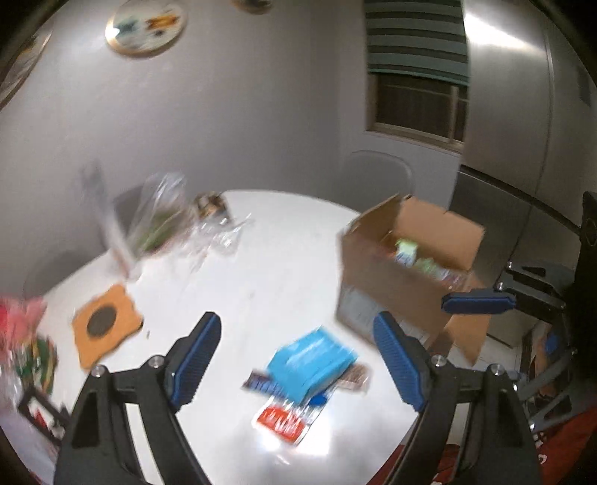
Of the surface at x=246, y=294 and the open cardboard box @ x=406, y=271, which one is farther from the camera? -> surface at x=246, y=294
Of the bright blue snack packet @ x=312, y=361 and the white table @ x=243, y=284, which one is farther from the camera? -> white table
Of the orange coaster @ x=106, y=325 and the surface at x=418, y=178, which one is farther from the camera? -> surface at x=418, y=178
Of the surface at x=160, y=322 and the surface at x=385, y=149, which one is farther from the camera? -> surface at x=385, y=149
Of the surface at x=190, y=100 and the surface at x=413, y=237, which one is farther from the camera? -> surface at x=190, y=100
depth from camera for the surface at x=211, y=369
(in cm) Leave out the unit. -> 29.8
